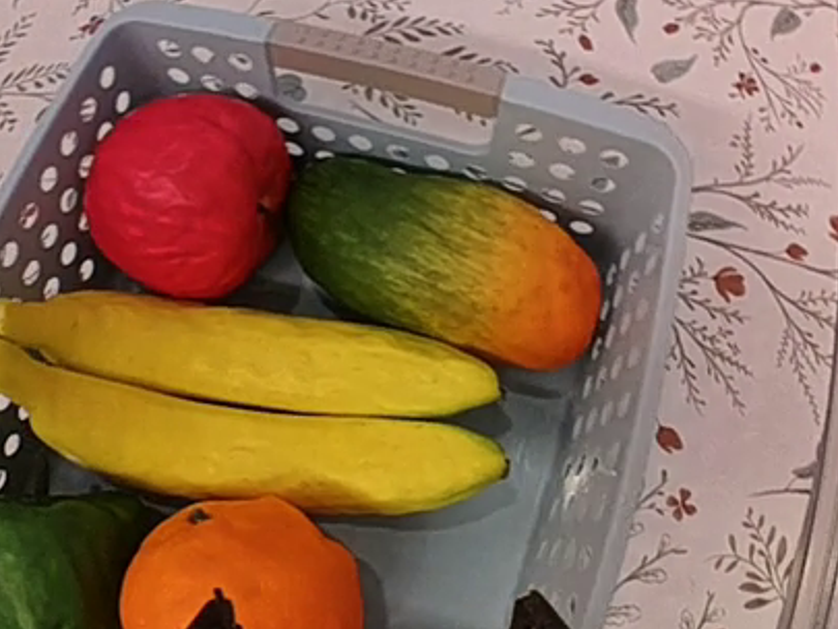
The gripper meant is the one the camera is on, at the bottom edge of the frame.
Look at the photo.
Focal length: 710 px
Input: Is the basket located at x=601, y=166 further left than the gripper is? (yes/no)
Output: No.
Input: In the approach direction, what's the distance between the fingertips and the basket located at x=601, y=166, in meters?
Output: 0.153m.
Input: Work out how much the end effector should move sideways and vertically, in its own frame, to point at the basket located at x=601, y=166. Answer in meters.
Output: 0.078m right, 0.022m up.
